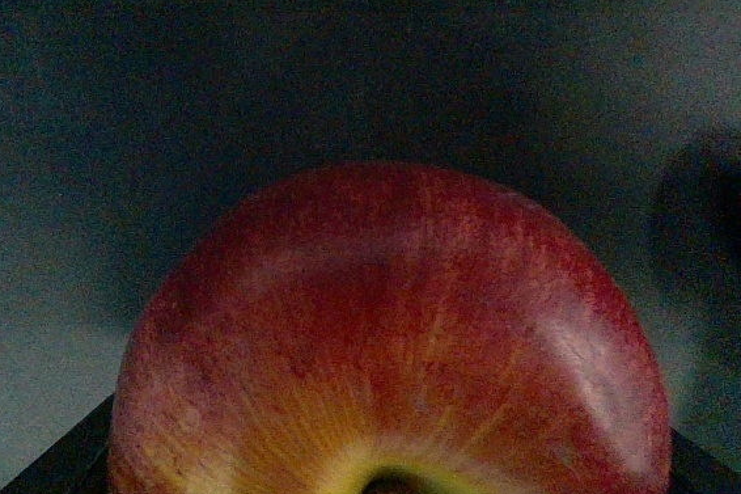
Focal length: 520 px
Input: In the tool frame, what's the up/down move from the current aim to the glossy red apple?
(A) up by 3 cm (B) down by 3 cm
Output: A
